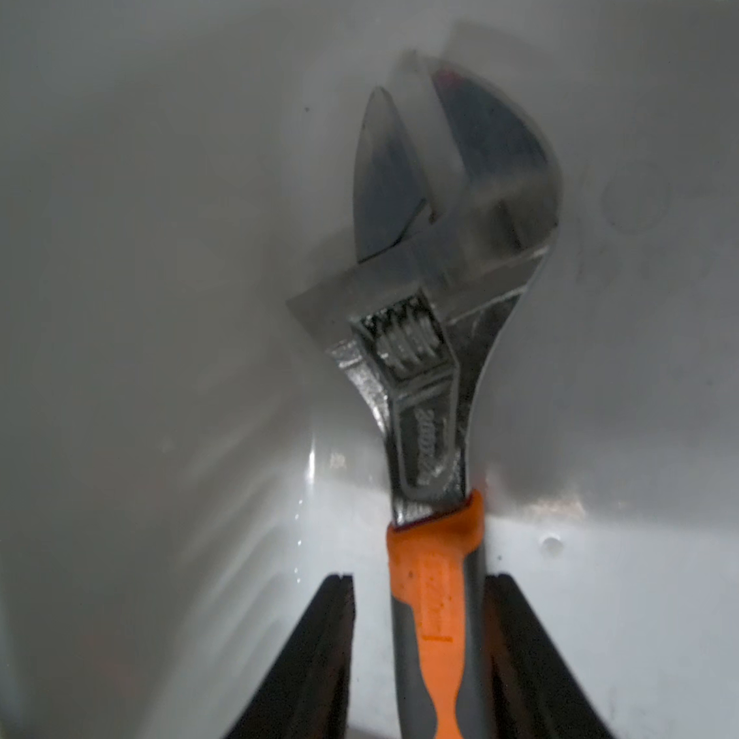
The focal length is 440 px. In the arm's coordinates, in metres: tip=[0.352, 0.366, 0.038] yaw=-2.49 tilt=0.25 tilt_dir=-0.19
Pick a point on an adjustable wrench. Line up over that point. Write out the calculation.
Adjustable wrench: pixel (430, 386)
Spot straight below the gripper: (400, 573)
Error right in the picture ~ 0.006 m
Error up in the picture ~ 0.042 m
Picture right, in the arm's axes = (cos(yaw), sin(yaw)) = (cos(-2.49), sin(-2.49)) = (-0.795, -0.606)
Picture up, in the arm's axes = (-sin(yaw), cos(yaw)) = (0.606, -0.795)
Move = error right * picture right + error up * picture up = 0.006 * (-0.795, -0.606) + 0.042 * (0.606, -0.795) = (0.021, -0.037) m
Goal = tip + move = (0.352, 0.366) + (0.021, -0.037) = (0.373, 0.329) m
Distance to move = sqrt(0.021**2 + (-0.037)**2) = 0.043 m
Already lined up (within 0.02 m)? 0.043 >= 0.02, so no
